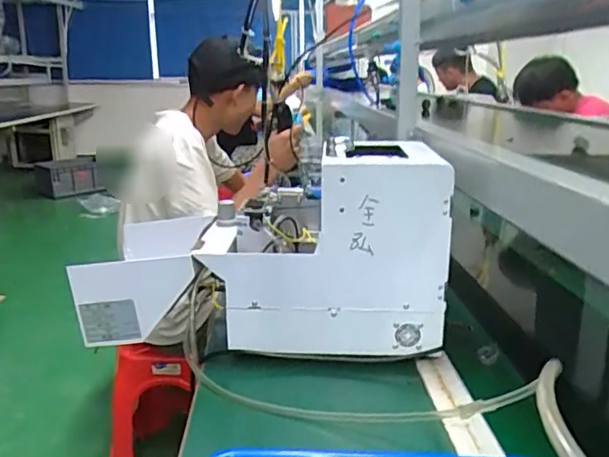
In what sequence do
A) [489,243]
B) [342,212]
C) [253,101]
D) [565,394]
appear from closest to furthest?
[342,212]
[565,394]
[253,101]
[489,243]

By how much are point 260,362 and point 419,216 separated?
0.30 meters

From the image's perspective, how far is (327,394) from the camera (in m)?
0.78

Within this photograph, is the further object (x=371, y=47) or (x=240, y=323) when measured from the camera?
(x=371, y=47)

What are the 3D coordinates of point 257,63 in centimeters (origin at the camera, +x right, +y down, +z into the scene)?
(-11.9, -41.5, 140.3)

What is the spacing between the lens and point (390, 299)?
2.502 feet

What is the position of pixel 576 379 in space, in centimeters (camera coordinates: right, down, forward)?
(59.9, 33.2, 123.2)

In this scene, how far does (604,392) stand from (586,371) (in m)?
0.06

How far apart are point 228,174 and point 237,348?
0.99m

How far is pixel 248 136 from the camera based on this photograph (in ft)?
9.25

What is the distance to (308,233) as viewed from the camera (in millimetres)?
833

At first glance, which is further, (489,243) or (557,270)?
(489,243)

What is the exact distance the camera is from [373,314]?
2.526 ft

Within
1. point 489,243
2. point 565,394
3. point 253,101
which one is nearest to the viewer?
point 565,394

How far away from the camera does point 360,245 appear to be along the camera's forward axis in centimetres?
74.4

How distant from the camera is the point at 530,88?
2.29 meters

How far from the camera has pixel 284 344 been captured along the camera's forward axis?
78.8cm

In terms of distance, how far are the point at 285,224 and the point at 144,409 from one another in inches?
38.57

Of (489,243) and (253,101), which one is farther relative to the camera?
(489,243)

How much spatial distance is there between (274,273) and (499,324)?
0.33m

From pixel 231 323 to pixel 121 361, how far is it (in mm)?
842

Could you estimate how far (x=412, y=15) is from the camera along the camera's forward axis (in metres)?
0.92

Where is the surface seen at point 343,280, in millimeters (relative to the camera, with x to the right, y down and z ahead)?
(53, 71, 760)
